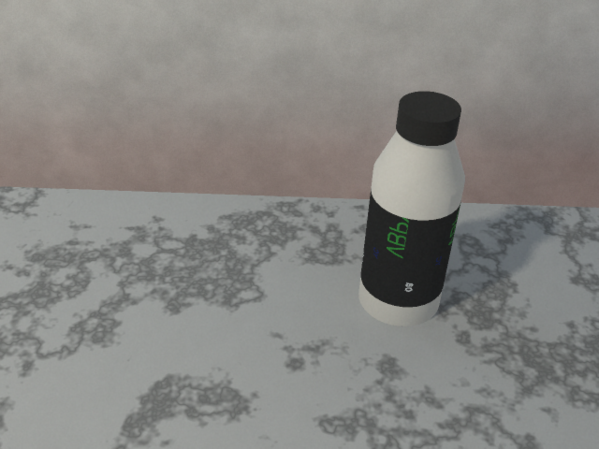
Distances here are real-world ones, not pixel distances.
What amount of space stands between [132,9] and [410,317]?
280mm

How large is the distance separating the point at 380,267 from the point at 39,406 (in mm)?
187

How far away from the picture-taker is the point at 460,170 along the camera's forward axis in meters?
0.388

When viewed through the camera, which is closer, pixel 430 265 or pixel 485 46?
pixel 430 265

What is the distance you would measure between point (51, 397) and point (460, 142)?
35.2cm

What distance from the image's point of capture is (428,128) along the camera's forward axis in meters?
0.364

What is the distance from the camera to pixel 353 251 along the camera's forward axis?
0.484m

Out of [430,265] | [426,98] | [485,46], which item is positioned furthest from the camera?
[485,46]

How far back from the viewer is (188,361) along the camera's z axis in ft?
1.340

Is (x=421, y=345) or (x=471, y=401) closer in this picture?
(x=471, y=401)

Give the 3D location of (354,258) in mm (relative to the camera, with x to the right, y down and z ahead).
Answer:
(34, 21, 478)

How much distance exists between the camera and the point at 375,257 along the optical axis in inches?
16.34

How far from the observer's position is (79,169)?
609mm

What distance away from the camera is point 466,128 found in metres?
0.583

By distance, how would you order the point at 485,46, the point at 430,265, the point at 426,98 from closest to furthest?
the point at 426,98
the point at 430,265
the point at 485,46

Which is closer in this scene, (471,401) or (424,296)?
(471,401)

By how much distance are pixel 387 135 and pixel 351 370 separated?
23.3cm

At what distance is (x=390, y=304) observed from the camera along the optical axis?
16.77 inches

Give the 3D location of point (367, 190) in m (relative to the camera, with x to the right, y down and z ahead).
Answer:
(0.054, -0.027, 0.619)

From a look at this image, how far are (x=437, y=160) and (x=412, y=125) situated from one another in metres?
0.022

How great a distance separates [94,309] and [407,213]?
0.602ft

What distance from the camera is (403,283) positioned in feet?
1.360

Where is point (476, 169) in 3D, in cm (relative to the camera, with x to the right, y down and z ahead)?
(13.8, -4.3, 60.6)
